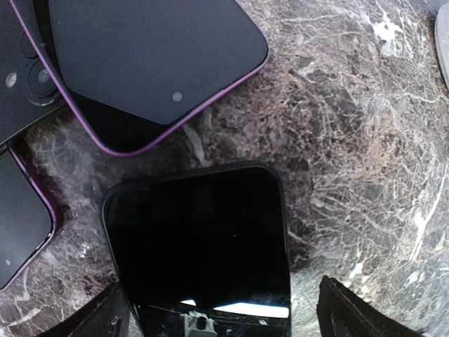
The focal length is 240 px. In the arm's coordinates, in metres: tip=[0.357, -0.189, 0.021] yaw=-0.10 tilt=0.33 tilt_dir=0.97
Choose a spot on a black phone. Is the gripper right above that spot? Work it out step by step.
Black phone: pixel (197, 236)
Going straight down, the gripper lands at: (223, 292)
Gap right in the image ≈ -0.009 m
Gap up in the image ≈ 0.027 m
Image right, in the arm's axes = (cos(yaw), sin(yaw)) = (cos(-0.10), sin(-0.10)) = (0.995, -0.100)
Image up, in the arm's axes = (-sin(yaw), cos(yaw)) = (0.100, 0.995)
Move = gap right × image right + gap up × image up = -0.009 × (0.995, -0.100) + 0.027 × (0.100, 0.995) = (-0.006, 0.028) m
Target = tip + move = (0.357, -0.189) + (-0.006, 0.028) = (0.351, -0.161) m
Length of the move = √((-0.006)² + 0.028²) = 0.029 m
Lined up (within 0.02 m)? 0.029 ≥ 0.02, so no
